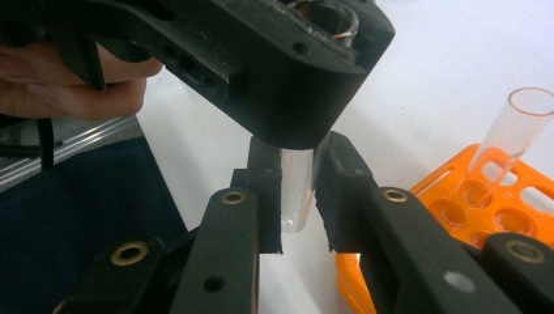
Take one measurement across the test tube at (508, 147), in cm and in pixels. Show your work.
True size ≈ 1.6 cm
Edge pixels: (488, 132), (520, 156)
Apparent size = √((520 − 488)² + (156 − 132)²) = 40 px
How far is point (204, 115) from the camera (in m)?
0.278
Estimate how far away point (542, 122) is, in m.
0.100
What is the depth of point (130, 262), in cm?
5.7
